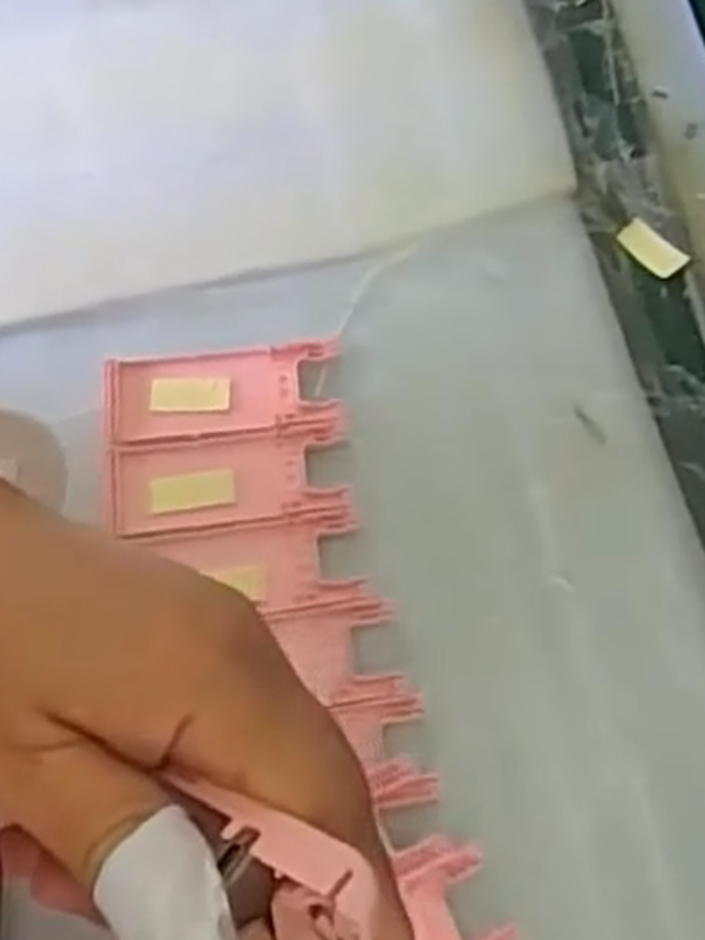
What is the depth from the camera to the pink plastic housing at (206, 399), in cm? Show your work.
Opposite edges: (105, 424), (336, 400)
Actual size across the view ~ 10.2 cm
Size in pixels = sqrt((336 - 105)**2 + (424 - 400)**2) = 232 px
Focal length ~ 1160 px
Distance = focal length * actual size / size in pixels = 1160 * 10.2 / 232 = 51.0 cm
